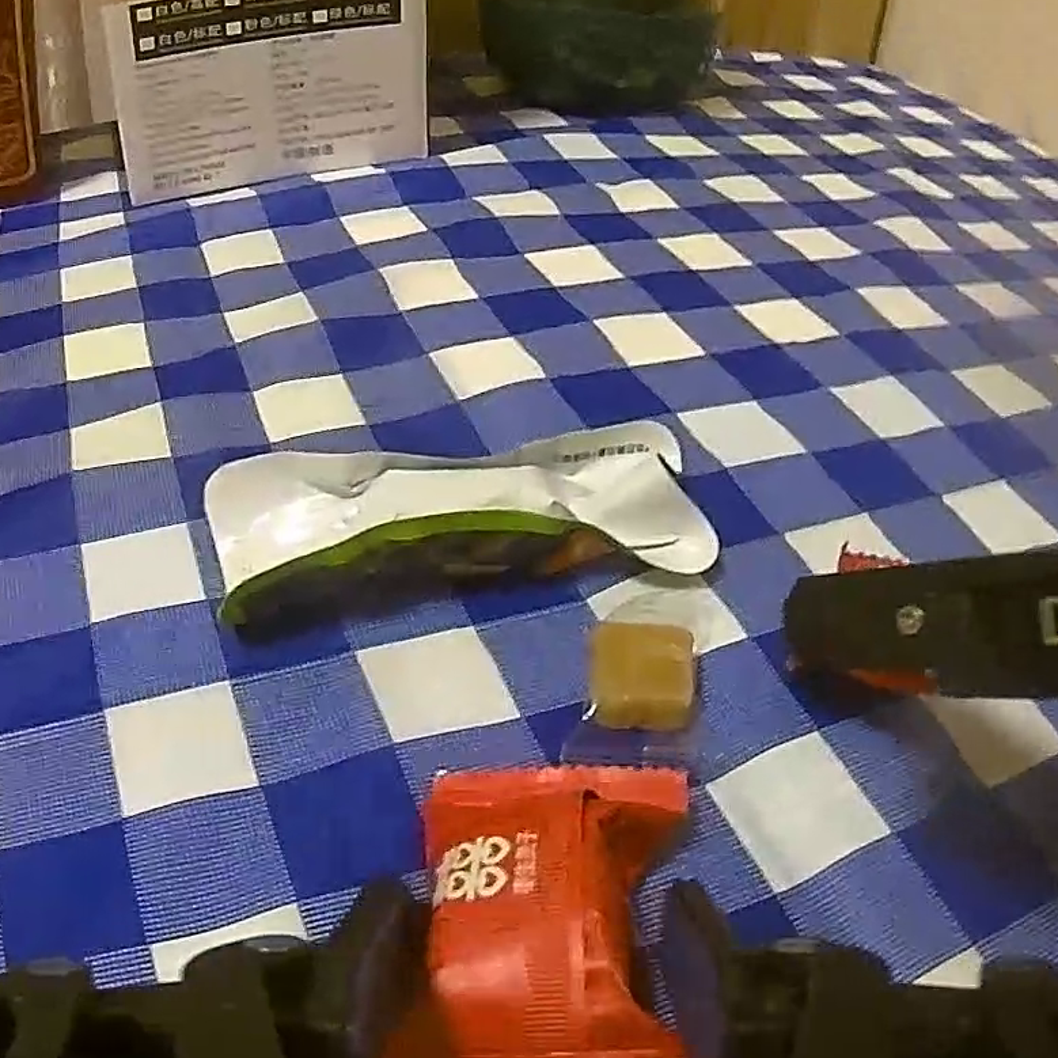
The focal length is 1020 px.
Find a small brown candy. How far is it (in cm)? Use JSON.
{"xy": [639, 662], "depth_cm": 20.3}
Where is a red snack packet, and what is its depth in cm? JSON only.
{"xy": [526, 1005], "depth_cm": 13.2}
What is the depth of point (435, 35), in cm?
49.4
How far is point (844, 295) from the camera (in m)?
0.344
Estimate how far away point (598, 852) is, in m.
0.151
